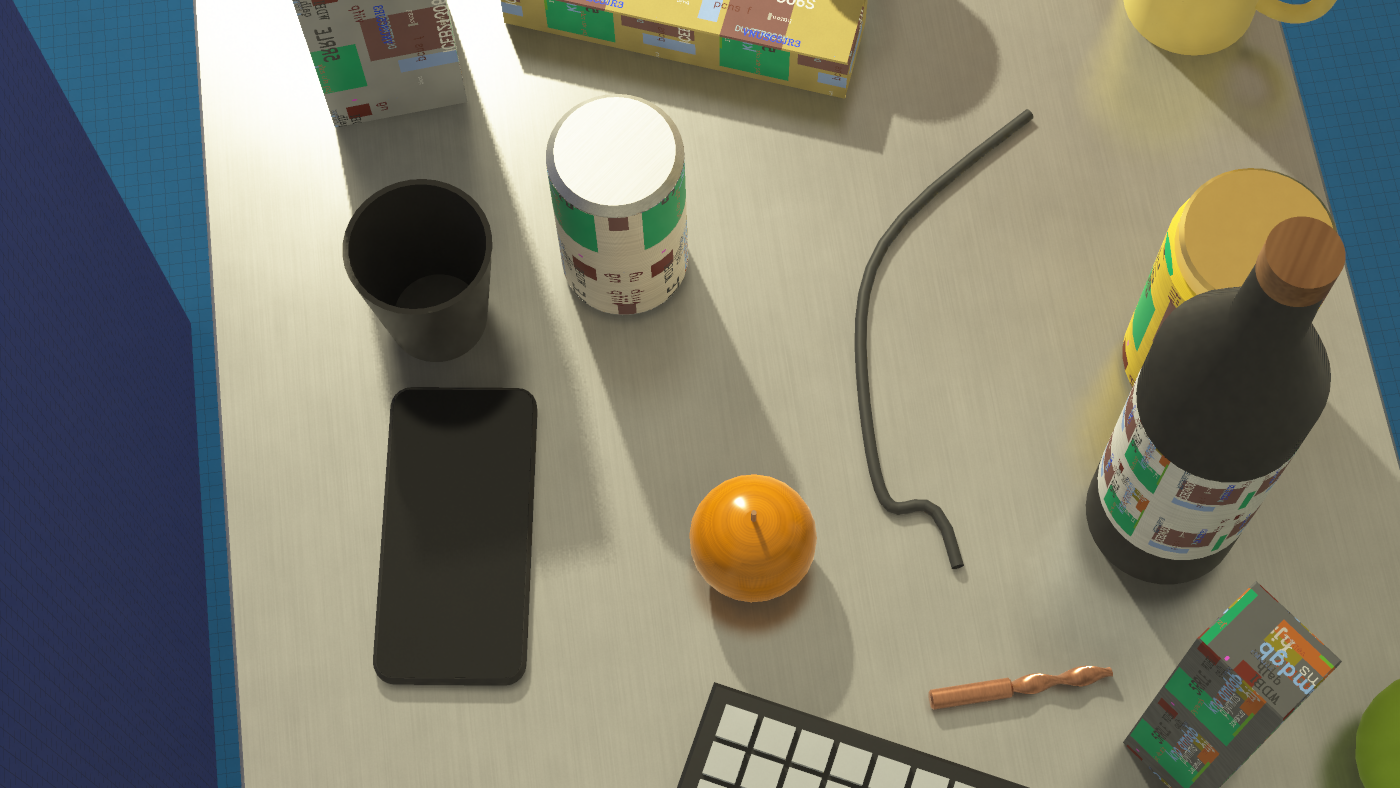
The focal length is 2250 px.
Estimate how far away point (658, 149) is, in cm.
106.6
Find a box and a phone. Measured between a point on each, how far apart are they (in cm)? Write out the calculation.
Box: at (1230, 693), depth: about 92.1 cm
Phone: at (456, 537), depth: about 111.4 cm
Gap in the image plane: about 34.2 cm
Depth gap = 111.4 - 92.1 = 19.3 cm
Straight-line distance = sqrt(gap in the image plane^2 + depth gap^2) = sqrt(34.2^2 + 19.3^2) = 39.3 cm
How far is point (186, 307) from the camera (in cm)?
199.0
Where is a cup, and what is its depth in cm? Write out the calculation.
Pixel: (423, 266)
Opposite edges: (417, 179), (417, 357)
Apparent size = 357 - 179 = 178 px
Actual size: about 9.3 cm
Depth = focal length * actual size / apparent size = 2250 * 9.3 / 178 = 117.6 cm
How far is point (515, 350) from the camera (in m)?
1.16
